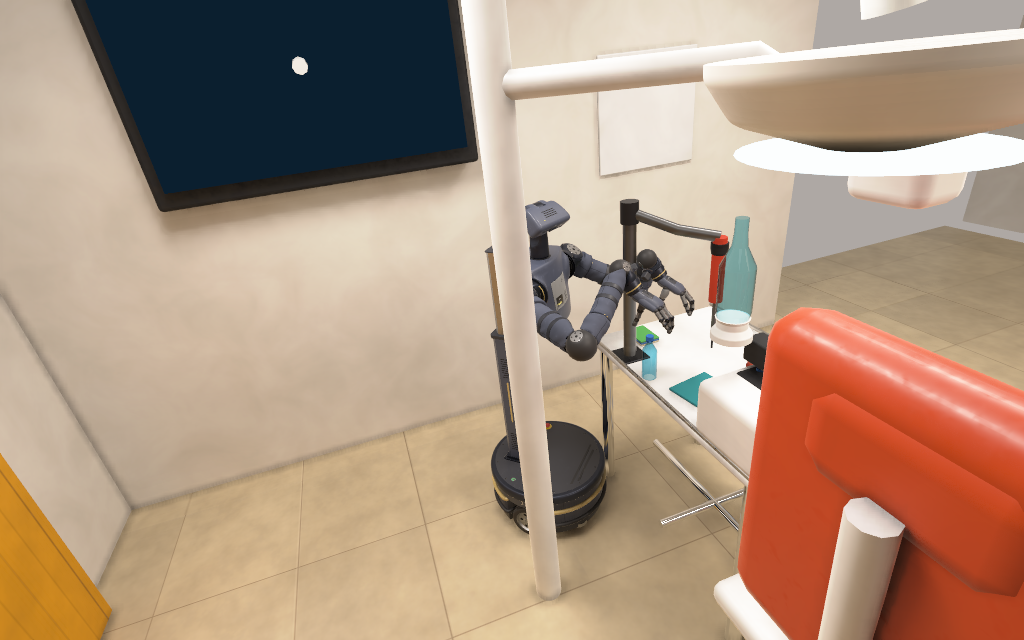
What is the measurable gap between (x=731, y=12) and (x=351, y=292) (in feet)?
8.211

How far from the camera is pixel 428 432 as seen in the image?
3021mm

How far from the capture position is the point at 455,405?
3.105 meters

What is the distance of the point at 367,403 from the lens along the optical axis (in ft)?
9.525

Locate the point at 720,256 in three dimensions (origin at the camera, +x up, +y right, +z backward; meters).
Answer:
(0.217, 0.713, -1.727)

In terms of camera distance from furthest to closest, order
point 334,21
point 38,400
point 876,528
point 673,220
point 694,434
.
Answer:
point 673,220, point 38,400, point 334,21, point 694,434, point 876,528

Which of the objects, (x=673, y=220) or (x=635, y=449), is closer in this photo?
(x=635, y=449)

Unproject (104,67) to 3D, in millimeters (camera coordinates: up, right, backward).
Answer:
(935, -1508, -1869)

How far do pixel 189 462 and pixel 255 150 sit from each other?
5.623 feet

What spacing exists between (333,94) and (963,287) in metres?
4.683

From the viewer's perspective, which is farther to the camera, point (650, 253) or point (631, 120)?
point (631, 120)

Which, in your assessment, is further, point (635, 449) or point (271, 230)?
point (635, 449)

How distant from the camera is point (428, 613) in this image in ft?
6.556

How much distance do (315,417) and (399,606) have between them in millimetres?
1192

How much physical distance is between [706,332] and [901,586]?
5.023 feet

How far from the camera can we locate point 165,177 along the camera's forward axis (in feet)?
6.660

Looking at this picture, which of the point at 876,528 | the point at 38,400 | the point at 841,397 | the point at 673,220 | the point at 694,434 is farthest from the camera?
the point at 673,220

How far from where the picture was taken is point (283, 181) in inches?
86.97

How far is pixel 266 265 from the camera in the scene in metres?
2.435

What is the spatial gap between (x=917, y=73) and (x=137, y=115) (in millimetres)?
2380

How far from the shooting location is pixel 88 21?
1.807 meters

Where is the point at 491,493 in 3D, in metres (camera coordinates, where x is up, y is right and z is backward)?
(-0.870, -0.103, -2.531)

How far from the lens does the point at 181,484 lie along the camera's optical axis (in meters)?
2.730
